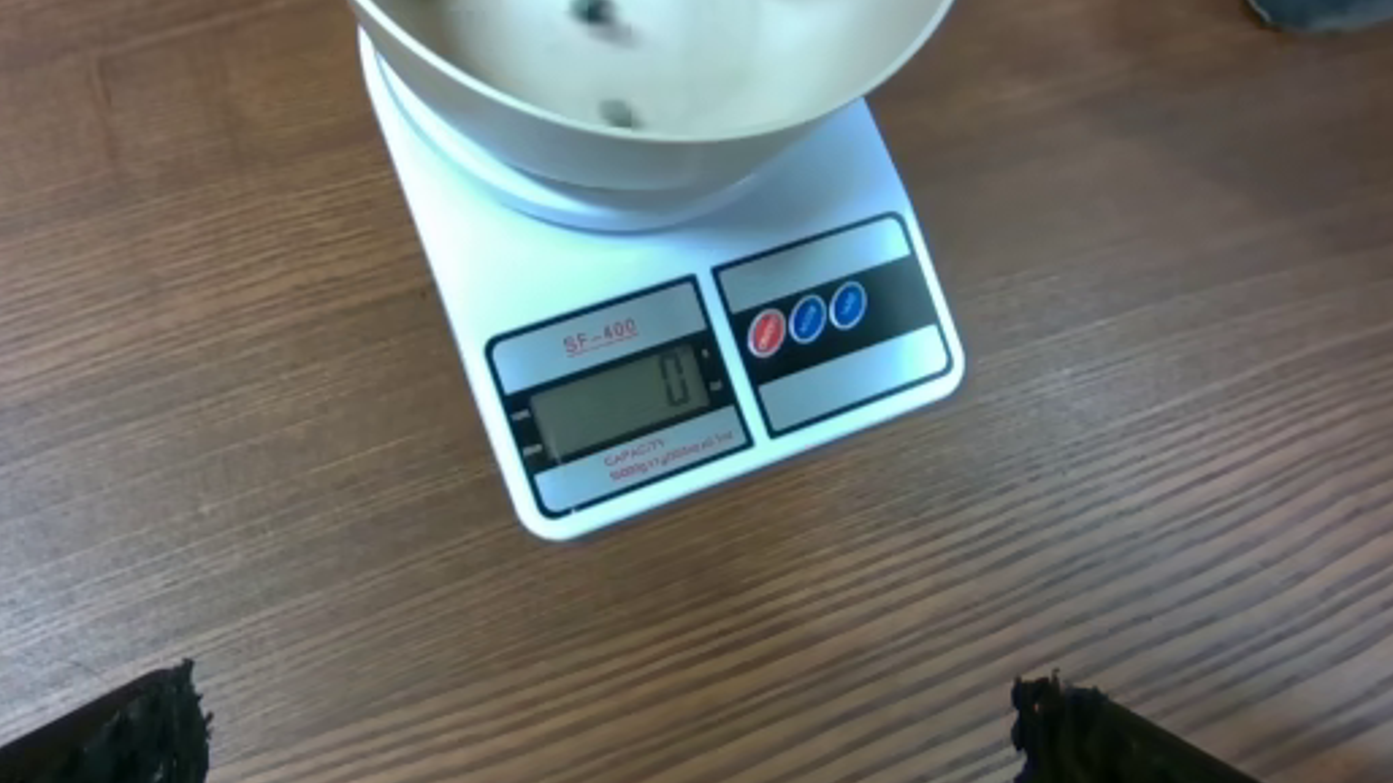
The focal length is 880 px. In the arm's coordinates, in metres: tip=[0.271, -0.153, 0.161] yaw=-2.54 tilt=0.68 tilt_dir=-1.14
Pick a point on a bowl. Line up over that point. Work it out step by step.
Bowl: pixel (795, 60)
Where the gripper would land: (551, 650)
Gap right in the image ≈ 0.066 m
Gap up in the image ≈ 0.173 m
Image right, in the arm's axes = (cos(yaw), sin(yaw)) = (cos(-2.54), sin(-2.54)) = (-0.824, -0.566)
Image up, in the arm's axes = (-sin(yaw), cos(yaw)) = (0.566, -0.824)
Move = gap right * image right + gap up * image up = 0.066 * (-0.824, -0.566) + 0.173 * (0.566, -0.824) = (0.044, -0.180) m
New position = tip + move = (0.271, -0.153) + (0.044, -0.180) = (0.315, -0.333) m
Distance to move = sqrt(0.044^2 + (-0.180)^2) = 0.185 m
Lined up before the move (within 0.02 m)? 0.185 >= 0.02, so no
